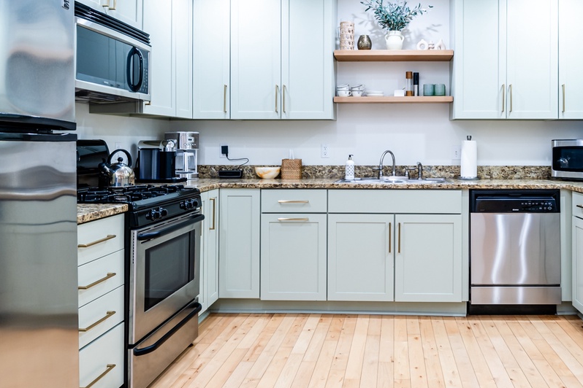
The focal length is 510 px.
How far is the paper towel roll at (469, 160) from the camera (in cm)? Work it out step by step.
Edges: (468, 135), (468, 179)
Physical size ≈ 32.7 cm
Size in pixels = 179 − 135 = 44 px
Distance = focal length × physical size / size in pixels = 510 × 32.7 / 44 = 379.0 cm
